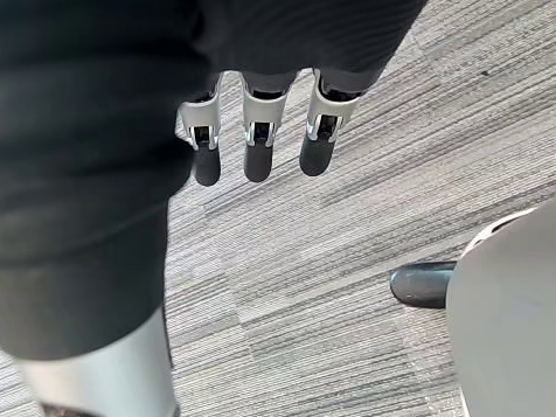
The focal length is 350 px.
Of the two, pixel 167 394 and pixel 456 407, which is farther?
pixel 456 407

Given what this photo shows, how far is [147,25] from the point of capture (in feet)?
0.157

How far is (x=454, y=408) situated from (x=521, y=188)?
350 mm

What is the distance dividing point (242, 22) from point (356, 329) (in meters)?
0.620

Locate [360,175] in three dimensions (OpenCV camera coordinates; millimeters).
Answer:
(141, -57, 634)

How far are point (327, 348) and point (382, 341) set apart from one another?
92 millimetres

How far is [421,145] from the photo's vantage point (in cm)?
61.2

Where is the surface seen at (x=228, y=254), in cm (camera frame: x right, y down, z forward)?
(-10.0, 9.1, 69.6)

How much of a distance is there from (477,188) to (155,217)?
61.8cm

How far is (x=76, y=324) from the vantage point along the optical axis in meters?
0.055

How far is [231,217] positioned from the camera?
70.0cm

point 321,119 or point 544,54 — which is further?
point 544,54

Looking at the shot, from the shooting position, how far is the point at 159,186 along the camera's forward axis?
0.192ft

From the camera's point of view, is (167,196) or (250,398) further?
(250,398)

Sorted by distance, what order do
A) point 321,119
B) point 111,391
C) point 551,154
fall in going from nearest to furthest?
point 111,391 → point 321,119 → point 551,154

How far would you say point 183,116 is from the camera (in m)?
0.150

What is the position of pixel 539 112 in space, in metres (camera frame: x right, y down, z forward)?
(0.389, -0.144, 0.576)

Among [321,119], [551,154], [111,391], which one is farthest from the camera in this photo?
[551,154]

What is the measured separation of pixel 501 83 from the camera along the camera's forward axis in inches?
23.29

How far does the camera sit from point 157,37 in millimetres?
50

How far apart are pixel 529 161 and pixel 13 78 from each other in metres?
0.671

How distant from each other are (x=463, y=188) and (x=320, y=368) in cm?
38.1

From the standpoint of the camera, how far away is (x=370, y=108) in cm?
63.9
